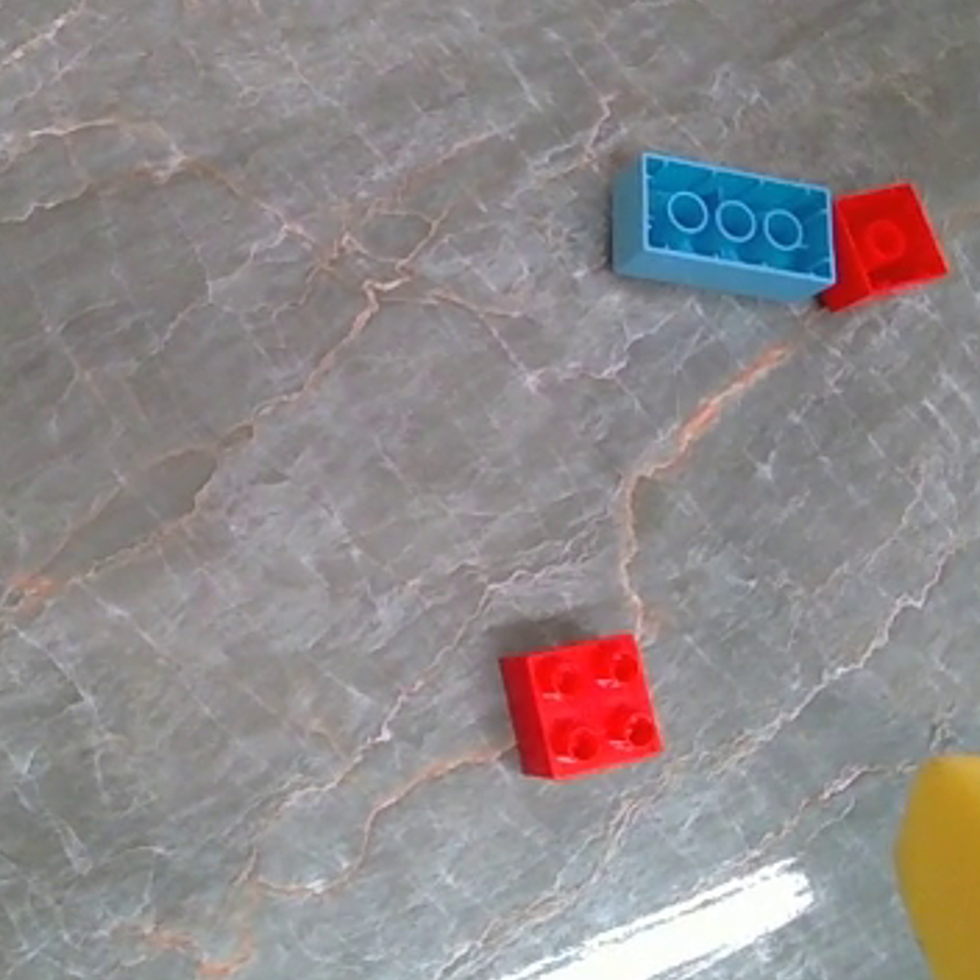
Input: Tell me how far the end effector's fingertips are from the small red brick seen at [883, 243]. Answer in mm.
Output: 309 millimetres
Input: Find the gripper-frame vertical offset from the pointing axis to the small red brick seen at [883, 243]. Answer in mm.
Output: down 32 millimetres
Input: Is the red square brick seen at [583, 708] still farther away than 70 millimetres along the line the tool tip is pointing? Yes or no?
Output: yes
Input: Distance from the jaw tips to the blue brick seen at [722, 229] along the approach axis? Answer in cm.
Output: 24.3 centimetres
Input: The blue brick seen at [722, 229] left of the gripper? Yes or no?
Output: no
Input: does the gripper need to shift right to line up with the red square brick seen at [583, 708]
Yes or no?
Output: yes
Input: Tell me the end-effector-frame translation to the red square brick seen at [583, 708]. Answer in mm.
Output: right 59 millimetres; down 122 millimetres; forward 149 millimetres
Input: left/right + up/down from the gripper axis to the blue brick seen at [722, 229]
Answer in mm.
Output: right 108 millimetres; down 23 millimetres
